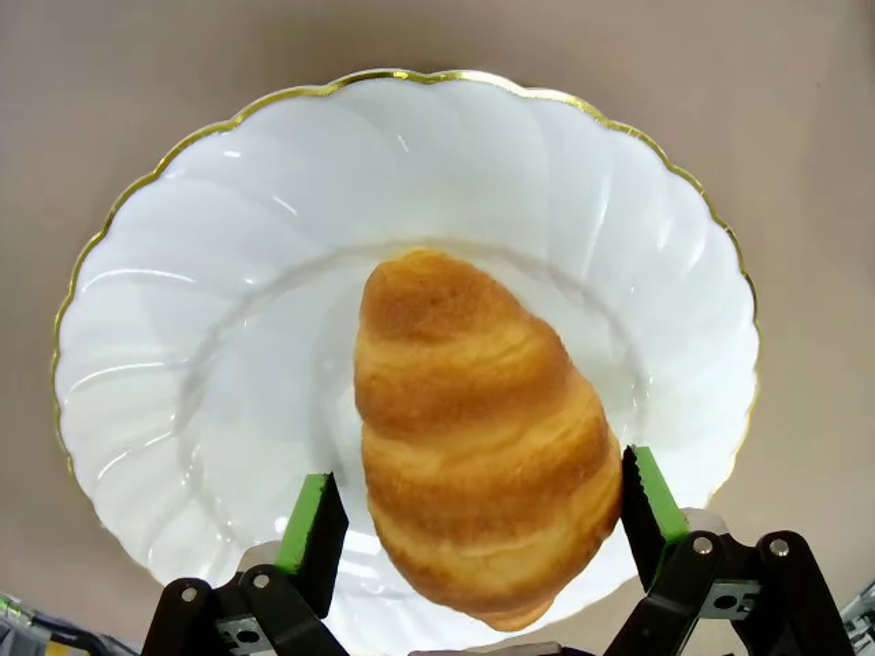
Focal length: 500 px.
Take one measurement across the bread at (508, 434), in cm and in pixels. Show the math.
True size ≈ 6.2 cm
Opposite edges: (361, 451), (609, 424)
Size in the image = sqrt((609 - 361)^2 + (451 - 424)^2) = 249 px
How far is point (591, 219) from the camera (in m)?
0.11
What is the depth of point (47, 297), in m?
0.11
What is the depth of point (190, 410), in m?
0.12
